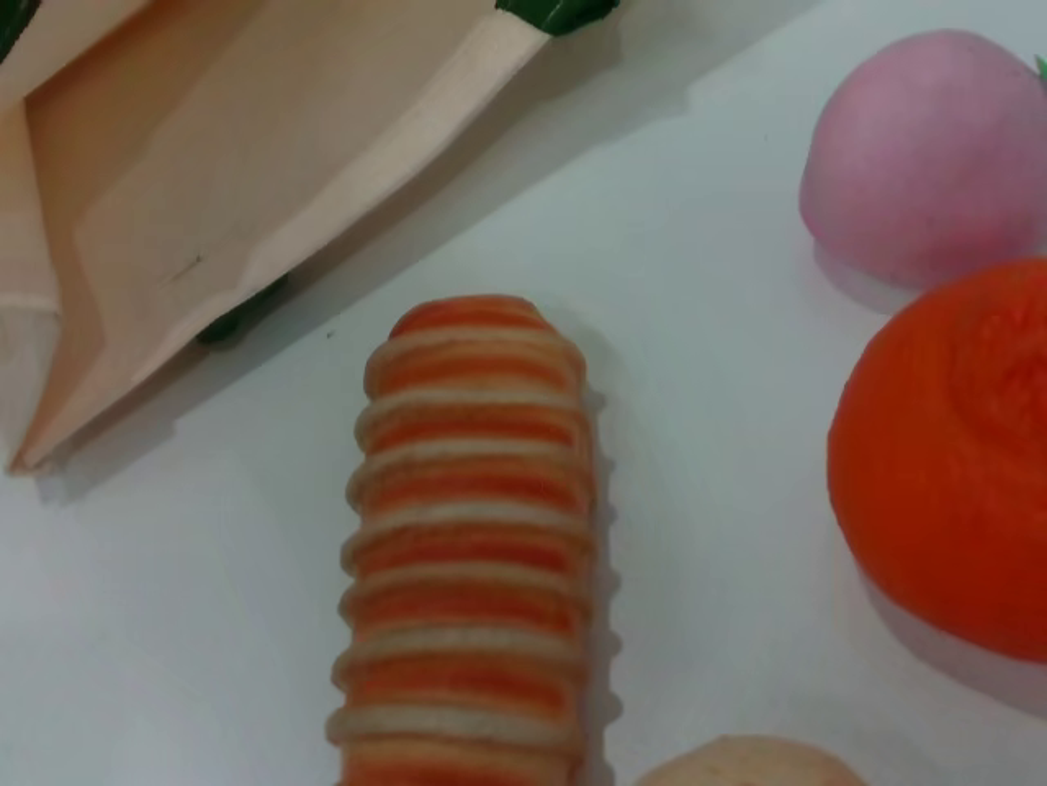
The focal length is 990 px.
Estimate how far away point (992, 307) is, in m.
0.178
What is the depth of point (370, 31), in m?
0.376
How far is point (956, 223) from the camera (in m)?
0.237
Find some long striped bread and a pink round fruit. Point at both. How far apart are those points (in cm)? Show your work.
Long striped bread: pixel (460, 675), depth ≈ 21.7 cm
Pink round fruit: pixel (925, 179), depth ≈ 23.4 cm
Offset across the image ≈ 15.5 cm
Depth offset = 23.4 - 21.7 = 1.7 cm
Distance = sqrt(offset across the image^2 + depth offset^2) = sqrt(15.5^2 + 1.7^2) = 15.6 cm
